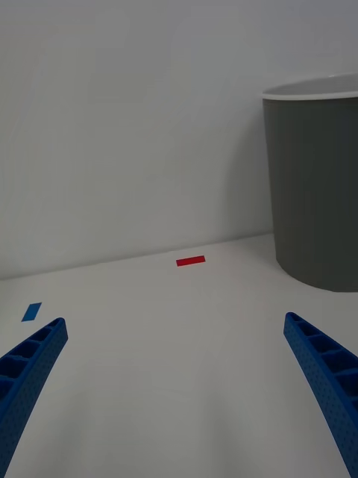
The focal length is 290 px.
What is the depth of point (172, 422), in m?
0.260
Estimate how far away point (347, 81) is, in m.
0.391
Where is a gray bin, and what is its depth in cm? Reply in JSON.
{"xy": [312, 140], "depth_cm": 28.0}
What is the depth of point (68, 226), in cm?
47.0
